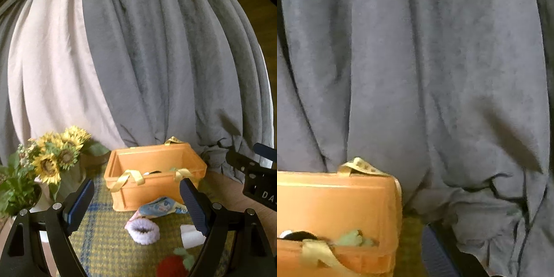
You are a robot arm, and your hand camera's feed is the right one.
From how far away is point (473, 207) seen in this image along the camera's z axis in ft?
1.60

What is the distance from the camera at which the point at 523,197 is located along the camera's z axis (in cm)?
45.5

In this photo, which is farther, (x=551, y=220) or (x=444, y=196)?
(x=444, y=196)

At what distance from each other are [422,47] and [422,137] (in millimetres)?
142

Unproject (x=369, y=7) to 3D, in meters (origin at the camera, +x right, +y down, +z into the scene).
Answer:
(-0.053, -0.174, 0.350)

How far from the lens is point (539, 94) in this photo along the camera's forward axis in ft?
1.14

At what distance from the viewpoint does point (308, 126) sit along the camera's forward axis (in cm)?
42.8

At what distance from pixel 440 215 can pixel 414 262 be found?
0.352 ft

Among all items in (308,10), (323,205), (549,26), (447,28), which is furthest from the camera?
(323,205)

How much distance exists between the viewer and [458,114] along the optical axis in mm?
428

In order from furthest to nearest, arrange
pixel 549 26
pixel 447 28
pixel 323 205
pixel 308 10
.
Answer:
pixel 323 205 > pixel 447 28 > pixel 308 10 > pixel 549 26

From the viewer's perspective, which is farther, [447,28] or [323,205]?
[323,205]

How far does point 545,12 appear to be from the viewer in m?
0.32

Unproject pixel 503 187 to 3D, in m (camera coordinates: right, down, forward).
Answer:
(0.157, 0.081, 0.478)

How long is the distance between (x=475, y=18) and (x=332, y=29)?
0.20m

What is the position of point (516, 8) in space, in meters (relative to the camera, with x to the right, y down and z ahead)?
(0.136, -0.158, 0.316)

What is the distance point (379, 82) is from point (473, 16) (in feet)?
0.53

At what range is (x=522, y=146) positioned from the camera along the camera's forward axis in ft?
1.29

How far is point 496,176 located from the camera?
0.48 m

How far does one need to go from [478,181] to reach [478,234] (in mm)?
90

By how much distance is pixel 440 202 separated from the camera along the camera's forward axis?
51.9cm

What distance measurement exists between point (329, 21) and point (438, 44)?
16.9 cm

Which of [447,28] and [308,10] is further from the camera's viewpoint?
[447,28]
